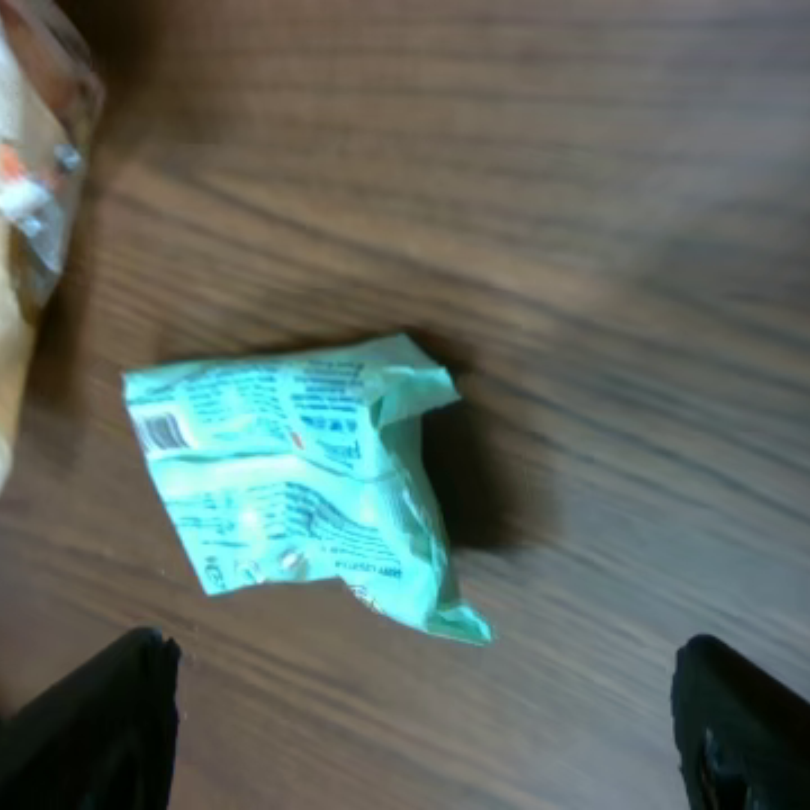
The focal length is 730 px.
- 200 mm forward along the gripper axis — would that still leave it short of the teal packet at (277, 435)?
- No
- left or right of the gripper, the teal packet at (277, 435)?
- Left
